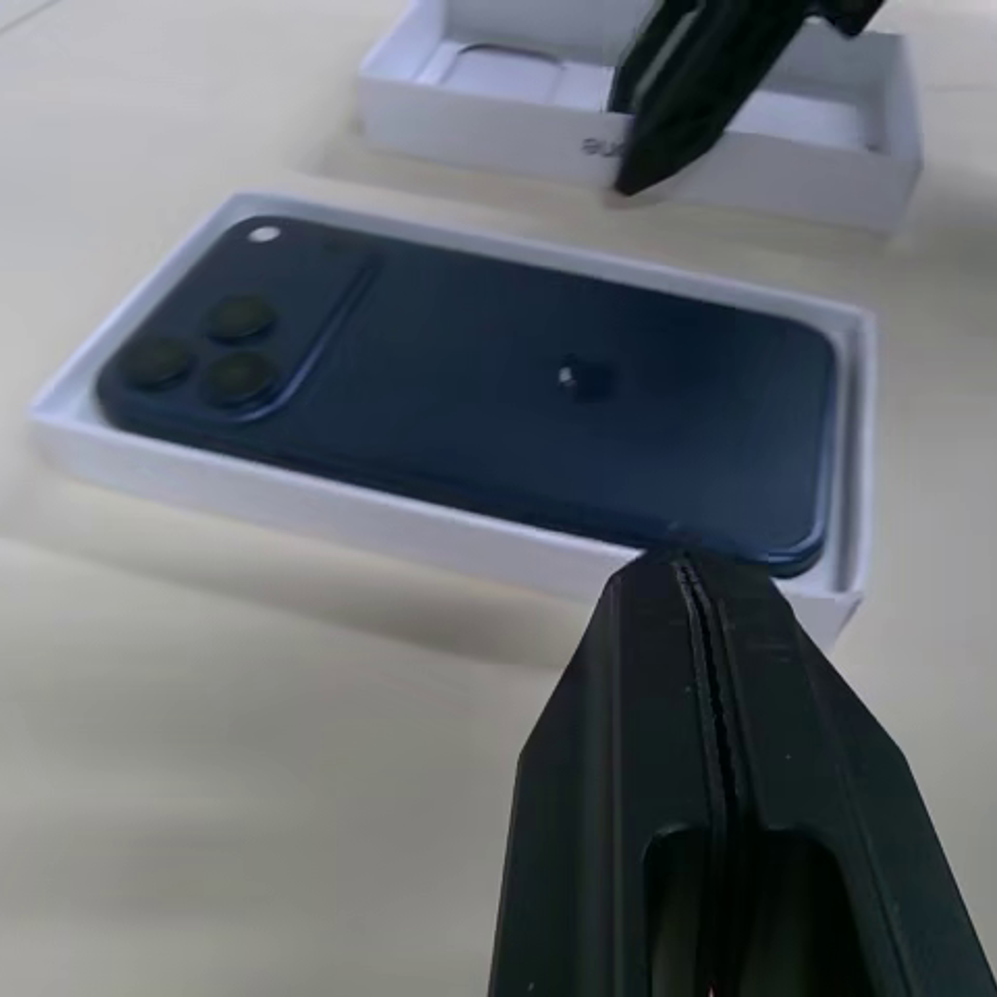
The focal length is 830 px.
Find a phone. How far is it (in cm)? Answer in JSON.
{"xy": [553, 399], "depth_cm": 17.8}
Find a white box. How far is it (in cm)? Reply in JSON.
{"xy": [360, 518], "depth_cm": 16.1}
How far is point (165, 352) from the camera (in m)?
0.173
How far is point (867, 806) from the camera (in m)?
0.061
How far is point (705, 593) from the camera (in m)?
0.080
